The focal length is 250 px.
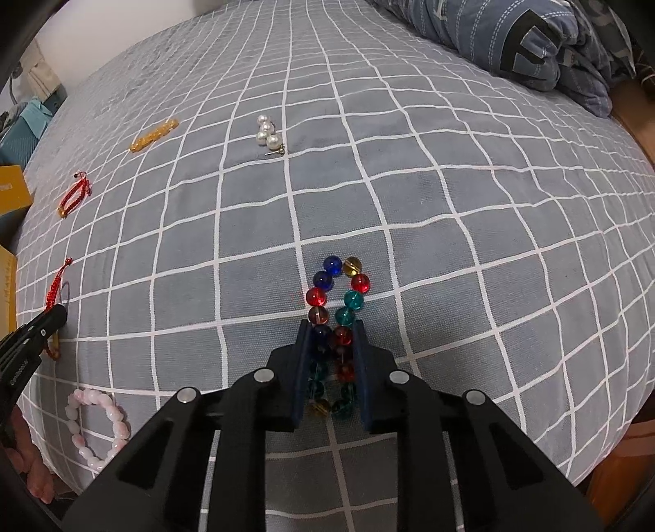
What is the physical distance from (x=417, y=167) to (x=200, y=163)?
164 mm

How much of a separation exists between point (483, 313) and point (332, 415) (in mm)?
92

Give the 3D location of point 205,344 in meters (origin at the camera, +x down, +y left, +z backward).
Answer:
(0.042, 0.068, -0.117)

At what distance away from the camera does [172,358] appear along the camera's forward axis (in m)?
0.113

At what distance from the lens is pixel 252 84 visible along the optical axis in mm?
226

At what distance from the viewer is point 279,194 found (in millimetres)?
152

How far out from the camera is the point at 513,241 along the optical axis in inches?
5.04

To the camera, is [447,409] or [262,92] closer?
[447,409]

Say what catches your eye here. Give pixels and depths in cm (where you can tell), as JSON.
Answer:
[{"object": "pearl bracelet", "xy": [268, 135]}, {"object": "bedspread", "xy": [450, 246], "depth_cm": 13.2}, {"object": "folded blue quilt", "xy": [512, 45]}, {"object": "pink bead bracelet", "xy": [96, 426]}, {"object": "amber bead bracelet", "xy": [154, 134]}]

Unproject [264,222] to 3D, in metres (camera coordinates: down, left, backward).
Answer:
(-0.026, 0.042, -0.145)

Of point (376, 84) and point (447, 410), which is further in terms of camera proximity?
point (376, 84)

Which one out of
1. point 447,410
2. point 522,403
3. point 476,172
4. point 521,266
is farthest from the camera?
point 476,172

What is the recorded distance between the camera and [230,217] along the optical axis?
148 millimetres

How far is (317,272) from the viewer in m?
0.127

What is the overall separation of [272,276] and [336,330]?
0.150 ft

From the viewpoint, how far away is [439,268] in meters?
0.128

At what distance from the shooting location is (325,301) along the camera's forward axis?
0.124 metres

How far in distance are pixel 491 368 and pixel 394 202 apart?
109 mm
